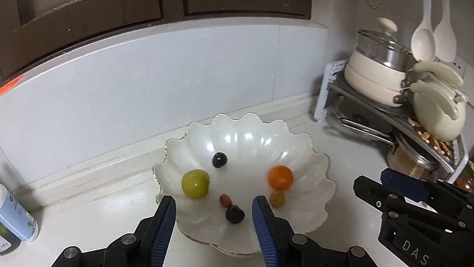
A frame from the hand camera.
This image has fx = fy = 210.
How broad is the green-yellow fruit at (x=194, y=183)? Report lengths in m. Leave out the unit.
0.043
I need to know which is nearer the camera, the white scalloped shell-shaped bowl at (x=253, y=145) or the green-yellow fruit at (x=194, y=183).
green-yellow fruit
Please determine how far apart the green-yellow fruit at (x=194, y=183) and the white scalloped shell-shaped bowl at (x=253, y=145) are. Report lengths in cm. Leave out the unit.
15.6
